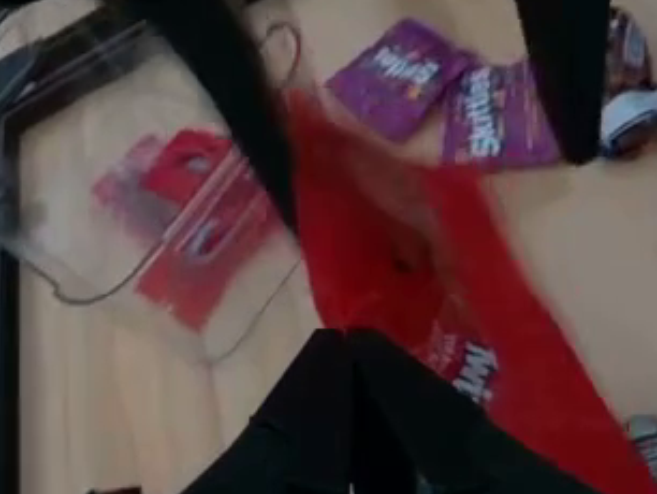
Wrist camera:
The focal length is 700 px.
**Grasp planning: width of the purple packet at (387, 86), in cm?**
7.0

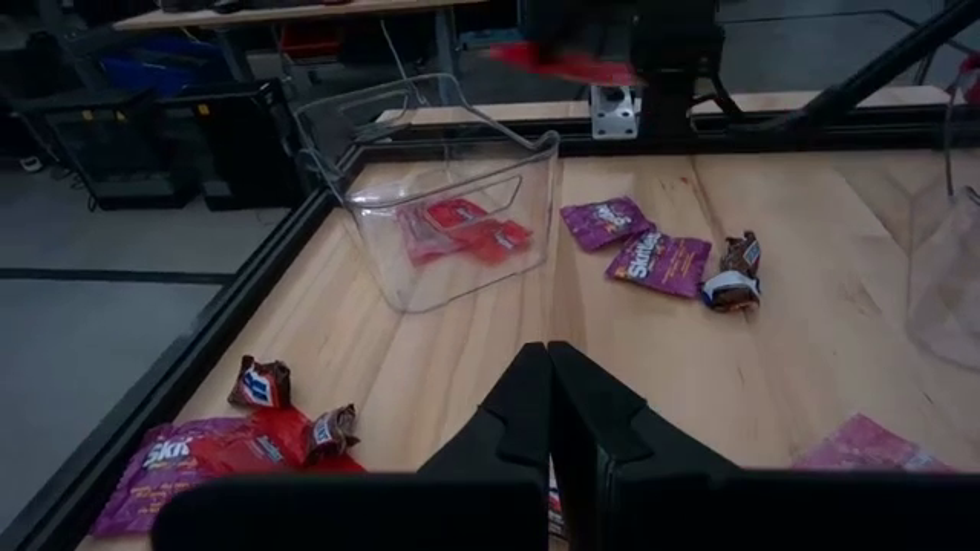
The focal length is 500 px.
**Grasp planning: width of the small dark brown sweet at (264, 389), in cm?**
3.7

